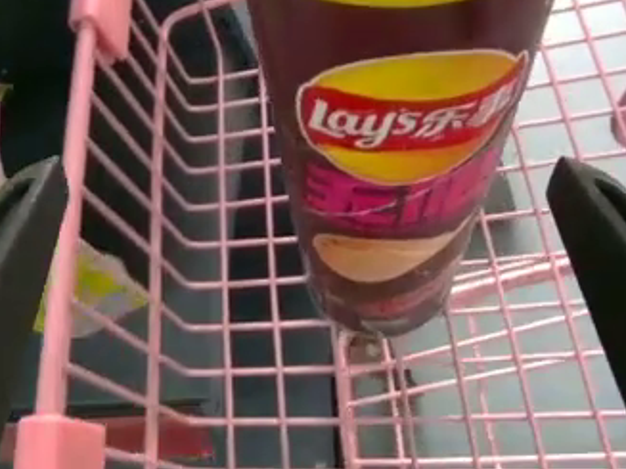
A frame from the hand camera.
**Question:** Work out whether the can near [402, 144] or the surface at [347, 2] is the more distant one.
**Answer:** can near [402, 144]

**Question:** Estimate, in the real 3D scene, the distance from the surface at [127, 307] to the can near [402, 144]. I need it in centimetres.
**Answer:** 30.7

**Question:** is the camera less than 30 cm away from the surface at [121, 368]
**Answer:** Nope

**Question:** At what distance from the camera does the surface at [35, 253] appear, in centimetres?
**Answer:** 10.2

